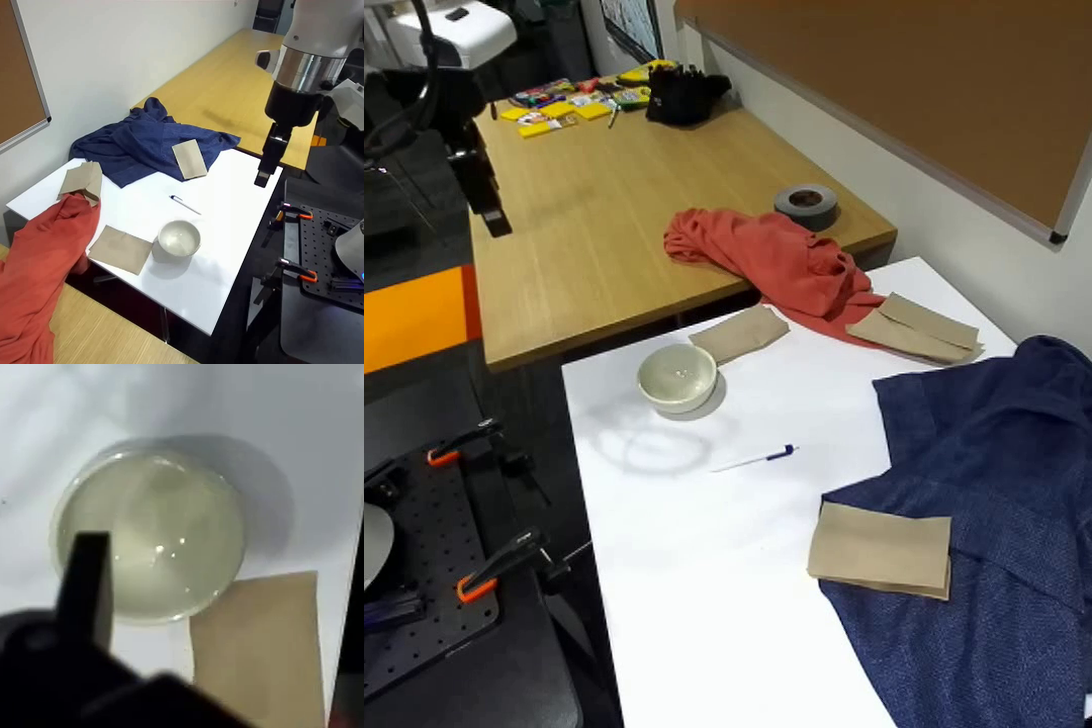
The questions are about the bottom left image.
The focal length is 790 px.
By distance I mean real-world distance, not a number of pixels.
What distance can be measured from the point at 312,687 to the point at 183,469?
268mm

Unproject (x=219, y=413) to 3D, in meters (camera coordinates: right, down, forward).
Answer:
(0.026, -0.095, 0.557)

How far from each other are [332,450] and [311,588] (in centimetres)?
11.8

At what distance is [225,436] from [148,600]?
0.130 m

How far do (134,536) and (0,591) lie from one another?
0.360ft

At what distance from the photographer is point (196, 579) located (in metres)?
0.570

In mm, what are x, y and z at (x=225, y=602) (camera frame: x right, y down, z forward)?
(34, 44, 634)

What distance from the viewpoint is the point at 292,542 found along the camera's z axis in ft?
2.013

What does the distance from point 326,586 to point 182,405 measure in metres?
0.196

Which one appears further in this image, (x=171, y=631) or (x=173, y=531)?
(x=171, y=631)

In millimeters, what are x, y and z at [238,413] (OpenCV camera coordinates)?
(40, -95, 560)

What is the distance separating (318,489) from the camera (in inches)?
23.54

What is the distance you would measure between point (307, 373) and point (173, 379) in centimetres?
9.6

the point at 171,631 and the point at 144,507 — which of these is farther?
the point at 171,631

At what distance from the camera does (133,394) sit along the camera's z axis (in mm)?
540

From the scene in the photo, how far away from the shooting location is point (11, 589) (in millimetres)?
595

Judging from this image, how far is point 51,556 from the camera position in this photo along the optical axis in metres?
0.590

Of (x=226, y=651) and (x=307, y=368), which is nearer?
(x=307, y=368)

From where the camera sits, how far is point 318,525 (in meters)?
0.611

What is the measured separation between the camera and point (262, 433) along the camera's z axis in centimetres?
57.0

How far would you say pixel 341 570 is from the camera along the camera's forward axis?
2.072 ft
